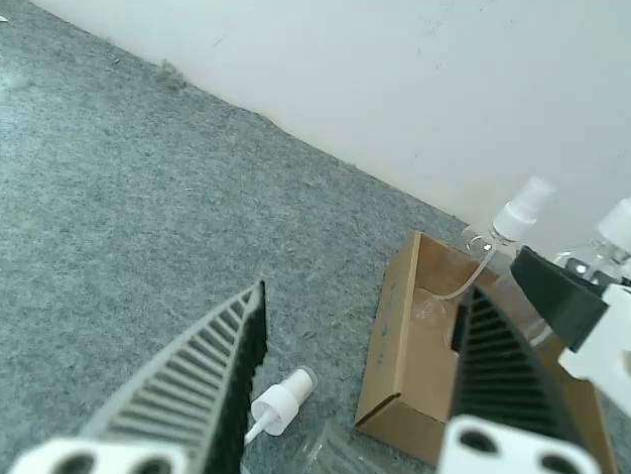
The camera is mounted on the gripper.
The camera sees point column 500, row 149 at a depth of 0.53 meters.
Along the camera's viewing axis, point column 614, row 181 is 0.51 meters out.
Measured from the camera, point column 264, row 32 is 0.51 meters away.
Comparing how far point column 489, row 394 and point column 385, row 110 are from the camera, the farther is point column 385, row 110.
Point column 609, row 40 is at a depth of 0.43 meters.
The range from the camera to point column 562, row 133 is 0.49 meters.
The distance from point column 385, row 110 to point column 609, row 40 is 0.22 meters.
